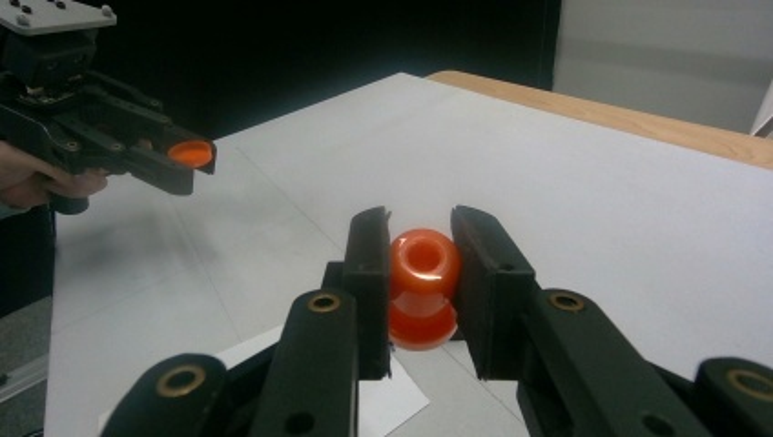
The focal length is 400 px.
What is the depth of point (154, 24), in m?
0.625
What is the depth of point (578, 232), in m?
0.283
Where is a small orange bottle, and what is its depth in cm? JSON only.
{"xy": [422, 254], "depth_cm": 9.6}
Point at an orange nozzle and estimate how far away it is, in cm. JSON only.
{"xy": [188, 152], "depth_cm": 27.0}
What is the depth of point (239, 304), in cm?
27.3
